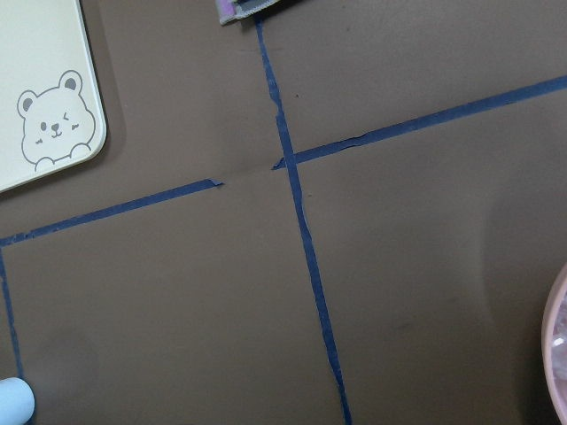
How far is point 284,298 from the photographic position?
1.299 ft

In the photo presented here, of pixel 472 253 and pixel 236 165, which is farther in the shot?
pixel 236 165

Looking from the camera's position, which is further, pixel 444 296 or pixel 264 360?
pixel 264 360

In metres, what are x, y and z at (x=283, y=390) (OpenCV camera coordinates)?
(-0.001, 0.174, 0.397)

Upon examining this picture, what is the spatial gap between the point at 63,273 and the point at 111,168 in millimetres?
139

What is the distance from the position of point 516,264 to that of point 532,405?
4.52 inches

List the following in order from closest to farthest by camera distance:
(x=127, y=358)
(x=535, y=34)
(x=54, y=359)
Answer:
(x=535, y=34), (x=127, y=358), (x=54, y=359)

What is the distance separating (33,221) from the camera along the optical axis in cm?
49.4

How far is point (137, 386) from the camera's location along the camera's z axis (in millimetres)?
450

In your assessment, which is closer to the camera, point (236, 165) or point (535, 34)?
point (535, 34)

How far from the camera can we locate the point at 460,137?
34.6 cm

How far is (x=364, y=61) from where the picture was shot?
14.57 inches

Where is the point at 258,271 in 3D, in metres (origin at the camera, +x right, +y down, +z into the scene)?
(-0.026, 0.060, 0.404)

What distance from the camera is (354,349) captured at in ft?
1.233

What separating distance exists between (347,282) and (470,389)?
13.4 cm

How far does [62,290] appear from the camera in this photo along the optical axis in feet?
1.579

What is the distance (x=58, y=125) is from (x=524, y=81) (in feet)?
1.578

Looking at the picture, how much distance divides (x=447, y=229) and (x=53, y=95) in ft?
1.497

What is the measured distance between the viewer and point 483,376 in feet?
1.119

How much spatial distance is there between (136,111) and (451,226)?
34.0cm

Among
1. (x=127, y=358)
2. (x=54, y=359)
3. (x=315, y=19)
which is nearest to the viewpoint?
(x=315, y=19)

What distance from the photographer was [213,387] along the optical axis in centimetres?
42.1

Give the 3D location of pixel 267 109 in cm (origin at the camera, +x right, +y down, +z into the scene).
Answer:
(-1.6, -9.9, 39.9)
